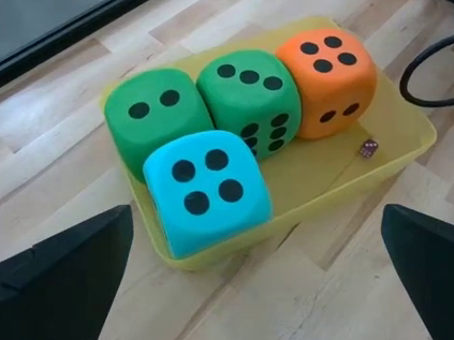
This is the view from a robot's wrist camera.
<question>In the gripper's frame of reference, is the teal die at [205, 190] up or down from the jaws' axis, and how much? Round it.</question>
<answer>down: 5 centimeters</answer>
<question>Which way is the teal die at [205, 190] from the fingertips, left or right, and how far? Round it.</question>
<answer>left: 3 centimeters</answer>
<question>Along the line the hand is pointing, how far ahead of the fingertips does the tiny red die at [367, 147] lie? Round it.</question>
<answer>23 centimeters</answer>
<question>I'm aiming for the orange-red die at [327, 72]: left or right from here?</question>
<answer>right</answer>
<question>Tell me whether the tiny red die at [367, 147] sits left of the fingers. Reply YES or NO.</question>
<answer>NO</answer>
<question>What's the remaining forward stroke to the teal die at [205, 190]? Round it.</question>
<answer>12 centimeters</answer>
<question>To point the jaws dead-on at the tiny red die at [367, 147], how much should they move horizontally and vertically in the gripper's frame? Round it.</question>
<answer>right: 13 centimeters and down: 5 centimeters</answer>
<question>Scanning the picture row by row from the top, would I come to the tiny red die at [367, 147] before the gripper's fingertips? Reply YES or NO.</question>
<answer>YES</answer>
